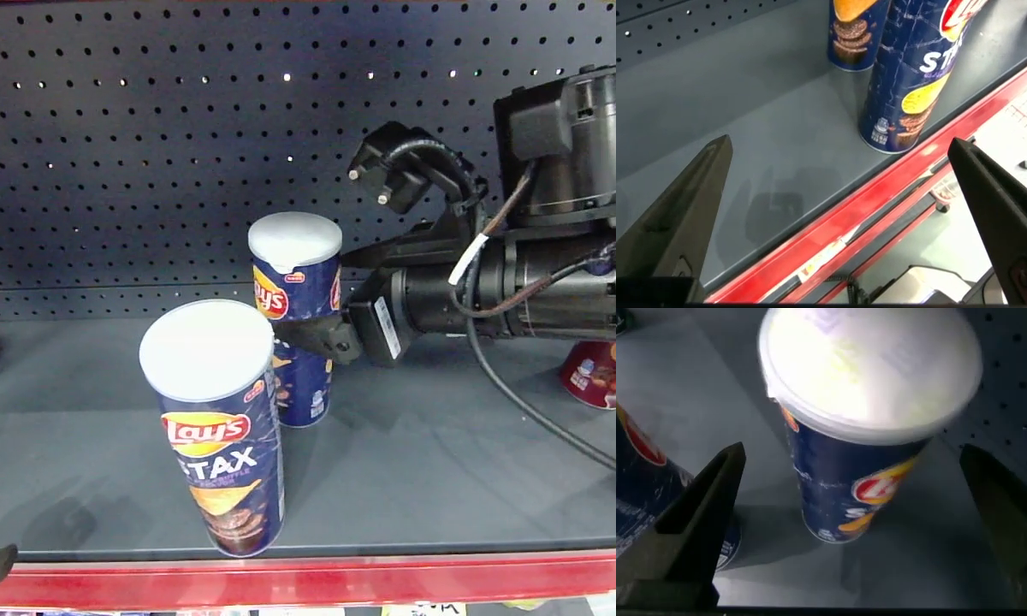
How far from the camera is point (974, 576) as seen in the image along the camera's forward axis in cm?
24.8

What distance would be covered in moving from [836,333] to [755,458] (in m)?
0.228

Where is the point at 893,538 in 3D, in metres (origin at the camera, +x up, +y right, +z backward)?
(-0.071, 0.066, -0.260)

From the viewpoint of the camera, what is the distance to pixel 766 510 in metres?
0.269

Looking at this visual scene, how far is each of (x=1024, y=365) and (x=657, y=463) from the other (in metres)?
0.247

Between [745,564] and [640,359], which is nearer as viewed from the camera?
[745,564]

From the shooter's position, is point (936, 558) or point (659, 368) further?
point (659, 368)

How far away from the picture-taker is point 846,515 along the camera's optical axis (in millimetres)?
156

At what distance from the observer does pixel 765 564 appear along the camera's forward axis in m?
0.247

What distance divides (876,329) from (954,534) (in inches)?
9.45

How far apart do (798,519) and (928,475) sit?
0.142 m

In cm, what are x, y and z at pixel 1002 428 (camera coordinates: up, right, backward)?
(2.9, 16.1, -24.6)

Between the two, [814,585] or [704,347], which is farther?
[704,347]

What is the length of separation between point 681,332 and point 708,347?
0.046 metres

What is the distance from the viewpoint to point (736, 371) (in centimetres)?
34.6

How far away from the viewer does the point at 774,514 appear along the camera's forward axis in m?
0.268

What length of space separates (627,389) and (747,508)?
0.688ft

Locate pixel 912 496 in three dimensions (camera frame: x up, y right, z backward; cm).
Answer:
(-3.5, 9.1, -27.9)

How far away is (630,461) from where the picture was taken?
0.349 feet

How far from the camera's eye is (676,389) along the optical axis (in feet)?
1.089

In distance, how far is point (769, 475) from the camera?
0.286 m
